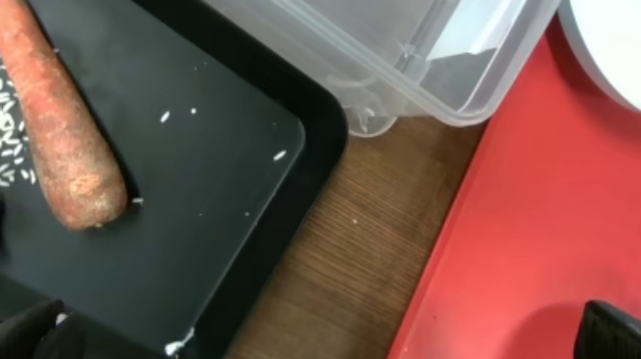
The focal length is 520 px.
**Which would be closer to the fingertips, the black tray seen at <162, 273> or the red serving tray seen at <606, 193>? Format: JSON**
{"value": "black tray"}

